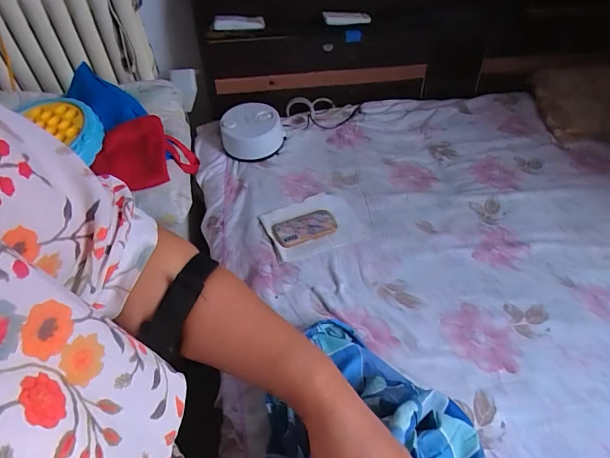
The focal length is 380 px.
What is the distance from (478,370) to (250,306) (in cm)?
71.3

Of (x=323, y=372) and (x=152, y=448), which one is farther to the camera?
(x=323, y=372)

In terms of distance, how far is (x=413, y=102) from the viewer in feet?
5.040

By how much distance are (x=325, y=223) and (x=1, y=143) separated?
0.884 m

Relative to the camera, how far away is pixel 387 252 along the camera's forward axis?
1025mm

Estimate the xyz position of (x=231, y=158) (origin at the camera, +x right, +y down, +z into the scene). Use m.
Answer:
(-0.235, -0.226, 1.228)

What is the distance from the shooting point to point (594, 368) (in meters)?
0.834

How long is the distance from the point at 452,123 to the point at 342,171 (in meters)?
0.559

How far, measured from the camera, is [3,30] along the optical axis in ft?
3.421

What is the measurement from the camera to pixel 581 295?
946 mm

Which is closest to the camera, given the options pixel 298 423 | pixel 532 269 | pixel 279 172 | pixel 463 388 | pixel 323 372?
pixel 323 372

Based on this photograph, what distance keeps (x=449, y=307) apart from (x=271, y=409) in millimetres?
480

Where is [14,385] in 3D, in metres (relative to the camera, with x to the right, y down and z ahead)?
(-0.127, 0.068, 0.167)

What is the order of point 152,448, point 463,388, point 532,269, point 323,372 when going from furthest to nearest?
point 532,269, point 463,388, point 323,372, point 152,448

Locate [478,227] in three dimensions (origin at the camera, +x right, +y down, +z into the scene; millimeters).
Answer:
(497, -4, 1093)

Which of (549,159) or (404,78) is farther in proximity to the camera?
(404,78)

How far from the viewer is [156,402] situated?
24.2cm

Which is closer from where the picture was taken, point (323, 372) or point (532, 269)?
point (323, 372)

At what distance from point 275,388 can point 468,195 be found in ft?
3.458

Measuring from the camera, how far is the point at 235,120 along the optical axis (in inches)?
49.83

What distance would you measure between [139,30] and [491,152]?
3.891 ft

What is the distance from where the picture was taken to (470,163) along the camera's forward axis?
129.8cm

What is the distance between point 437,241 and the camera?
1.056 meters
